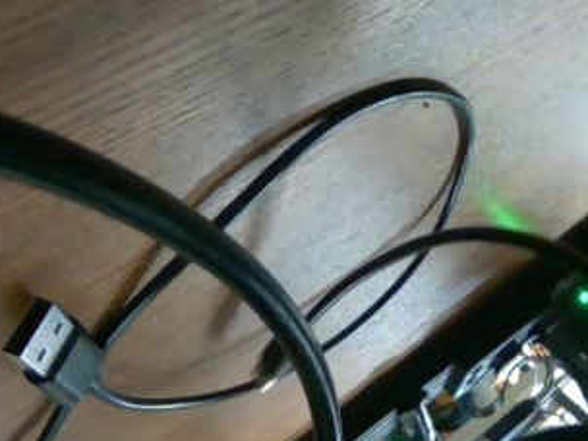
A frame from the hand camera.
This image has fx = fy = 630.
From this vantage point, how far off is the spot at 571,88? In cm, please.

It's about 22.0 centimeters away.

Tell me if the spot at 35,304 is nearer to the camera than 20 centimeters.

yes

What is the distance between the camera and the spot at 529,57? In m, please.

0.182 meters.

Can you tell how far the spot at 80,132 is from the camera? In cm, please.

Close to 10.4 centimeters.

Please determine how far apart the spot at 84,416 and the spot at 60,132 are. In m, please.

Somewhere around 0.101 meters.

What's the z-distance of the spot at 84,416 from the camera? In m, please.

I'd say 0.174 meters.

